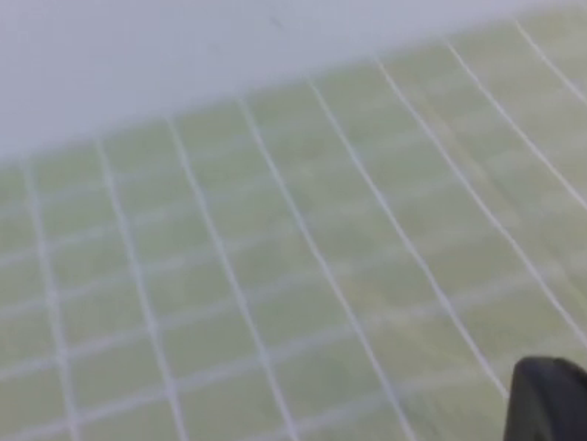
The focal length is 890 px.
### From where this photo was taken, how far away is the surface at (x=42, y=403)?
About 44.9 centimeters.

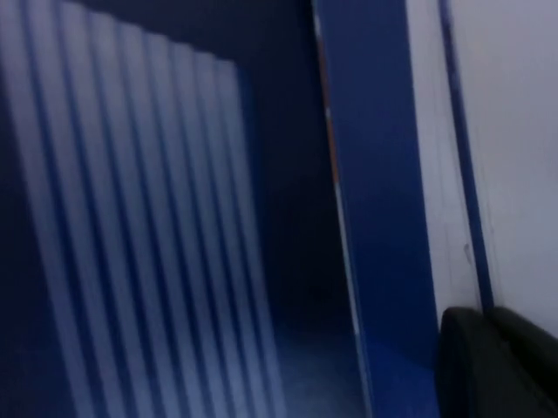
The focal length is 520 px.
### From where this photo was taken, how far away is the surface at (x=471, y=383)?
About 8.3 centimeters.

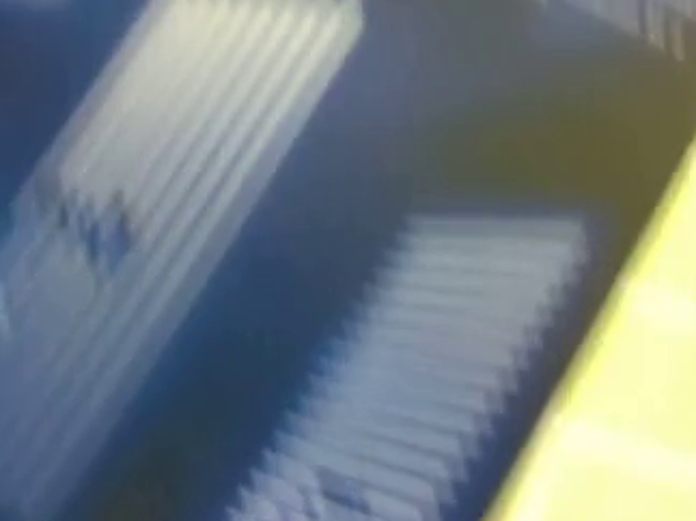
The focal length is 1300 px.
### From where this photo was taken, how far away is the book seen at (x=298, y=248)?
About 33.5 centimeters.

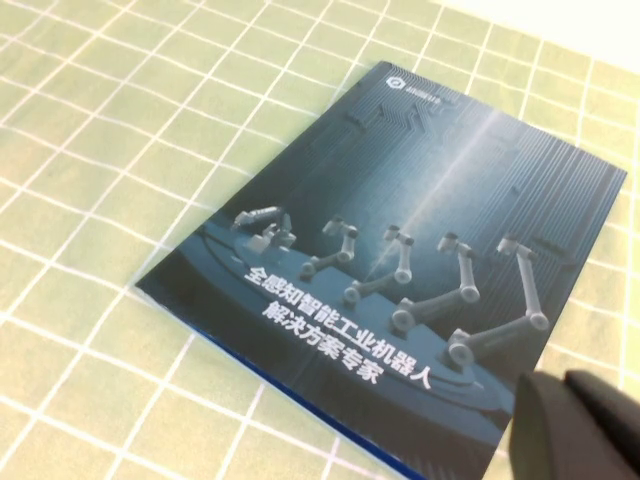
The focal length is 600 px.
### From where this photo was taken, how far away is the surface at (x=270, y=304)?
About 37.2 centimeters.

